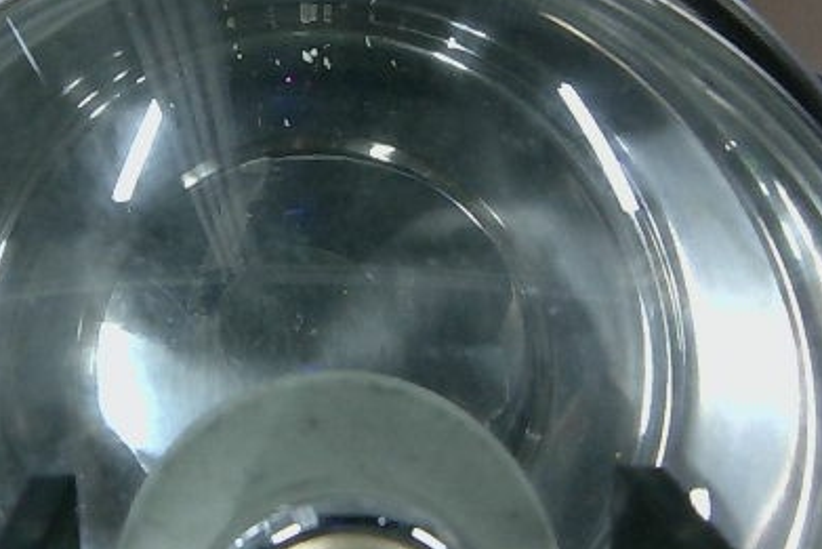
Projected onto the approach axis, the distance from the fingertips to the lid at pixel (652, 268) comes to 92 mm.
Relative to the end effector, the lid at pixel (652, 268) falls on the right.
